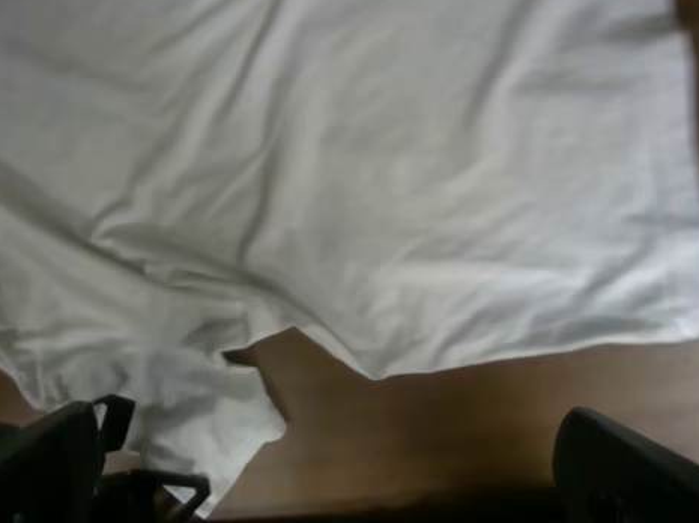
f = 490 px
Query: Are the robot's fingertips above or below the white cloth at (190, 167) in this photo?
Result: below
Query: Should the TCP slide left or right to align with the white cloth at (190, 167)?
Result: left
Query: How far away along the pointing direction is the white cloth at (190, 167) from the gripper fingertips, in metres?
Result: 0.282
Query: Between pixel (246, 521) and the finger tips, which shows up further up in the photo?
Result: the finger tips
